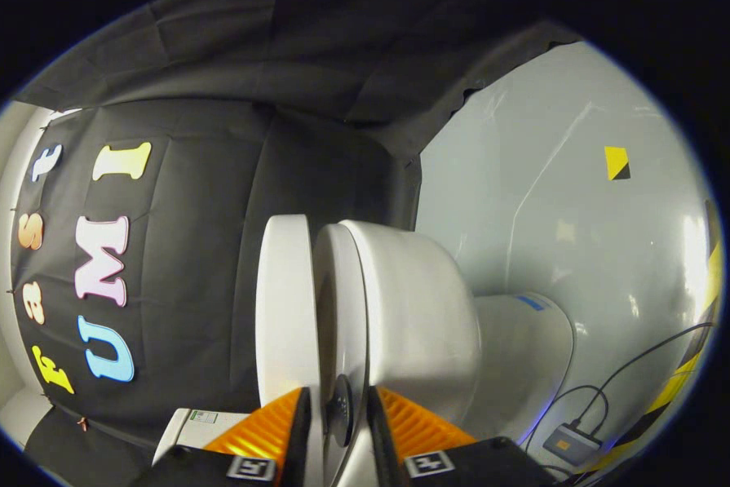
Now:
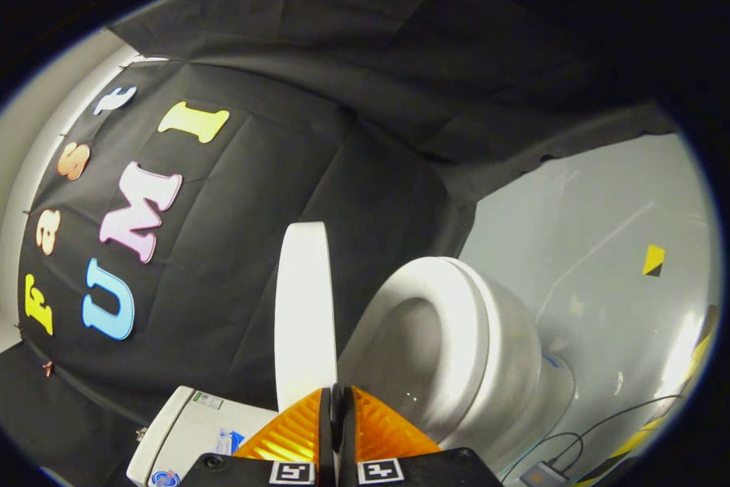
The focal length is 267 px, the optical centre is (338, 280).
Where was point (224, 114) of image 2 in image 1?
[147, 146]
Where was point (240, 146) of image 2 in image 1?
[169, 172]
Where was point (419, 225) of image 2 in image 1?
[369, 194]
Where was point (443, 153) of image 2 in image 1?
[370, 118]
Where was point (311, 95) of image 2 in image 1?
[221, 101]
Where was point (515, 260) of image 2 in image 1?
[469, 208]
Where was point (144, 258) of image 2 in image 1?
[121, 302]
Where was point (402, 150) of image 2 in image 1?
[327, 127]
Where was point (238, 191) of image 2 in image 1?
[180, 213]
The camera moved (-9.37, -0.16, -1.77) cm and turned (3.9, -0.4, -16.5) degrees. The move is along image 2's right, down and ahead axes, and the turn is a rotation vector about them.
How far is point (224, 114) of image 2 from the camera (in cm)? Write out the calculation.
Match in image 1: (147, 146)
Lens distortion: too large to triangulate
Depth ≈ 68.3 cm
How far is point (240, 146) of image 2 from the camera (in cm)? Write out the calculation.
Match in image 1: (169, 172)
Lens distortion: too large to triangulate
Depth ≈ 70.9 cm
